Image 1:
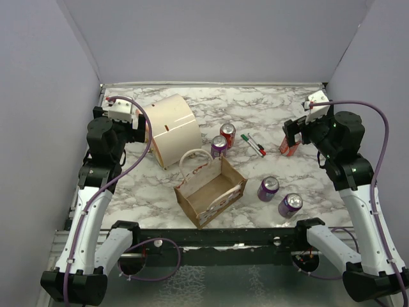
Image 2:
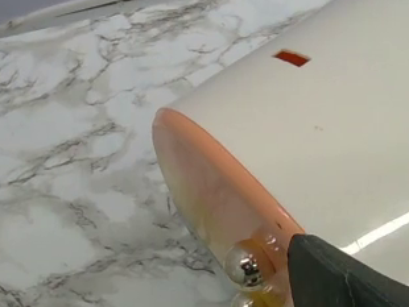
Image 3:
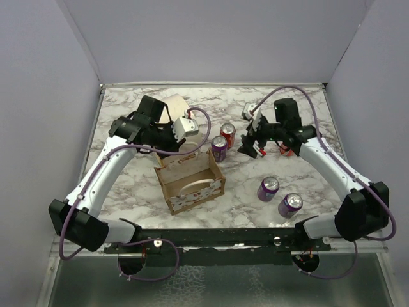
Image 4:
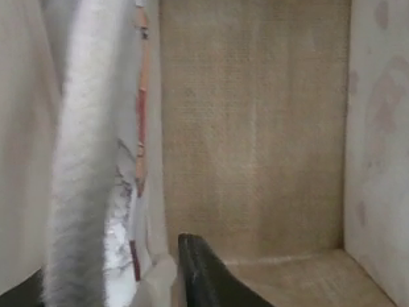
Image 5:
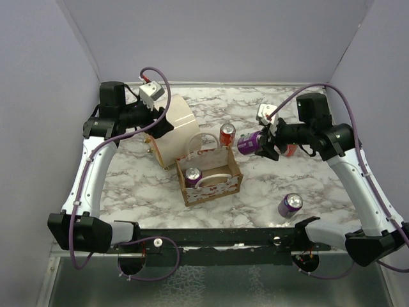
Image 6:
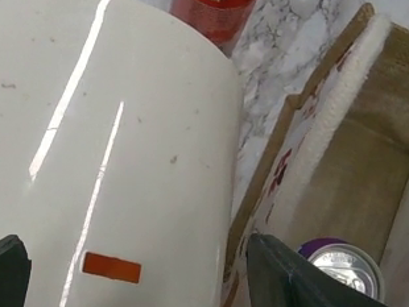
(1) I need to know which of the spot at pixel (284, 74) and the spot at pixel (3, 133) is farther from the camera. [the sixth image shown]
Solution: the spot at pixel (284, 74)
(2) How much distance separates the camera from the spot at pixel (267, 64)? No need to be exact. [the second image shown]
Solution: around 10 in
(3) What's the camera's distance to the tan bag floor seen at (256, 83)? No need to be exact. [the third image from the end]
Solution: around 13 in
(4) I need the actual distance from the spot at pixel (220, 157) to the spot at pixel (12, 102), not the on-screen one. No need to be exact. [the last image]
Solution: around 4 in
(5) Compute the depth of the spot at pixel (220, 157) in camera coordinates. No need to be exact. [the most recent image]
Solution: around 9 in
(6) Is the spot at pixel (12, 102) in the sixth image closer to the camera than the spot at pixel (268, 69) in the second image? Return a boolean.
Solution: true
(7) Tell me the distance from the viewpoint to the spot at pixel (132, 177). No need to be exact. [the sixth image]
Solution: around 8 in
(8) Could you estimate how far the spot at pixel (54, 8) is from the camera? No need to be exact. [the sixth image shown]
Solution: around 8 in
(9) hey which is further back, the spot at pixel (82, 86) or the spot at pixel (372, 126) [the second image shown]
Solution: the spot at pixel (82, 86)
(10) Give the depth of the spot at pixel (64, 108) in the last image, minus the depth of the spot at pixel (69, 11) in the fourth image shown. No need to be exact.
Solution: -5 in
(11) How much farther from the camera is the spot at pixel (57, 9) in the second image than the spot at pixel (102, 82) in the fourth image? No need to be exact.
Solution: 22 in
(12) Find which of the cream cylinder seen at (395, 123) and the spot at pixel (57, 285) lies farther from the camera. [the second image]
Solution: the spot at pixel (57, 285)
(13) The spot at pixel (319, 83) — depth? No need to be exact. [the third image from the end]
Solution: around 13 in
